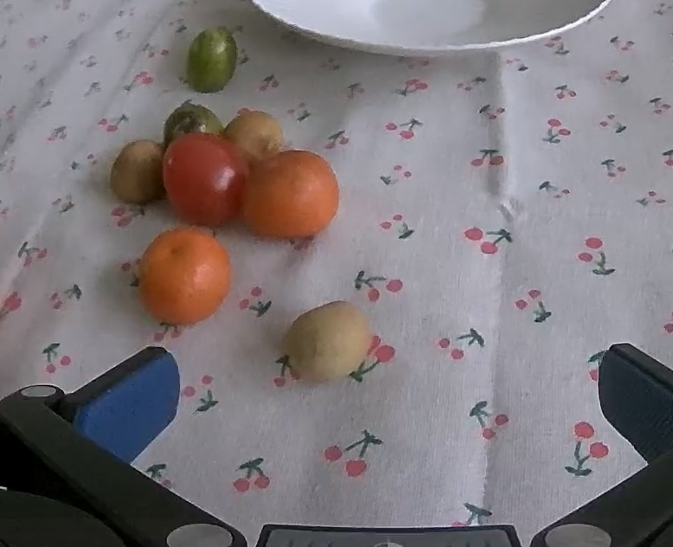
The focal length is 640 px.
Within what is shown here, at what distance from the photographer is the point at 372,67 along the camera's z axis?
1.091 ft

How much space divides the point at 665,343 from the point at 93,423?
0.19 m

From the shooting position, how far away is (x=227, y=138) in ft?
0.91

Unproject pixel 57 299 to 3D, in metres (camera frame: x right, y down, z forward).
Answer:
(-0.114, 0.013, 0.247)

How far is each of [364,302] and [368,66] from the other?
0.16 meters

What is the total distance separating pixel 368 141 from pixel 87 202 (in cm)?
13.4

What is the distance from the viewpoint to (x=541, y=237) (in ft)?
0.80

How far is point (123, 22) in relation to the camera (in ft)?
1.30

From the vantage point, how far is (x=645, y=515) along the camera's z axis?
60 millimetres

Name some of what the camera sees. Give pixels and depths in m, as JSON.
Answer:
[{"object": "cherry-print cloth", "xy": [563, 204], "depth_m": 0.252}]

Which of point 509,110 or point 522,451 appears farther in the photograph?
point 509,110

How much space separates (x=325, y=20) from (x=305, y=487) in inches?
9.91

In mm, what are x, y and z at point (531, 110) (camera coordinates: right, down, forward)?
(95, -78, 297)

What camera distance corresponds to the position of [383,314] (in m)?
0.23

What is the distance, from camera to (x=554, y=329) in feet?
0.71

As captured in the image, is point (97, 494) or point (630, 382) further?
point (630, 382)

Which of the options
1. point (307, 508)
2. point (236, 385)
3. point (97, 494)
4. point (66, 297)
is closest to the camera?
point (97, 494)

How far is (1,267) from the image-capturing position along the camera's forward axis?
0.26 m
